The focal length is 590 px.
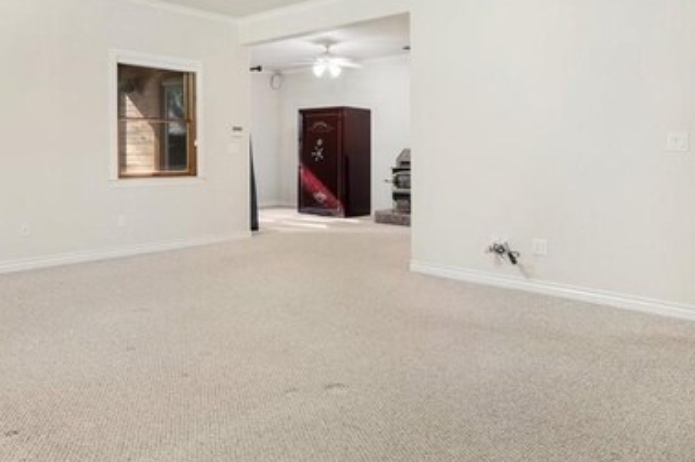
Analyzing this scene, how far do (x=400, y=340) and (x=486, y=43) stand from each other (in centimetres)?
253

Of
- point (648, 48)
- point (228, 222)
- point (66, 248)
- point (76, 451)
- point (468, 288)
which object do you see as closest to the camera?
point (76, 451)

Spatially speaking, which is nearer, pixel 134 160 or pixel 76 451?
pixel 76 451

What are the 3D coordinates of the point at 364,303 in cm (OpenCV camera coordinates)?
(12, 49, 419)

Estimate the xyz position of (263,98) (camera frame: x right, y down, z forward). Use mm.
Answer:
(-1552, -2464, 10750)

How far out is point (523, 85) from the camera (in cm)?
440

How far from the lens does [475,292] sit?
450 centimetres

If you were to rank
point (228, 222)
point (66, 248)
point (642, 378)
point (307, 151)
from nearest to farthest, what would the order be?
point (642, 378), point (66, 248), point (228, 222), point (307, 151)

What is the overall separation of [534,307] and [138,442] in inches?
109

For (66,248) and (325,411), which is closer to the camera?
(325,411)

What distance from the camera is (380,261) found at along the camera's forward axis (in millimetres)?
5762

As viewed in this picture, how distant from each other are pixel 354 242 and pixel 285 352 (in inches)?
149

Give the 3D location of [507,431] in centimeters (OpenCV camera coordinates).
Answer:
(60, 75, 231)

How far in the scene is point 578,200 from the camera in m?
4.23

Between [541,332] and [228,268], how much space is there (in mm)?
2907

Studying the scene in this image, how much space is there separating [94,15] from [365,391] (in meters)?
4.74

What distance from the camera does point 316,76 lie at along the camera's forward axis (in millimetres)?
9753

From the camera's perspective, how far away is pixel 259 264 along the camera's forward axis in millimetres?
5576

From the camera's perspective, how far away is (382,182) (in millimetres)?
9842

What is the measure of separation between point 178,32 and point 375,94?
4144 mm

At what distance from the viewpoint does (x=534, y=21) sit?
4.29m

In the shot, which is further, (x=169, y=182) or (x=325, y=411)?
(x=169, y=182)

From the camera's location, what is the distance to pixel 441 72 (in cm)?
487
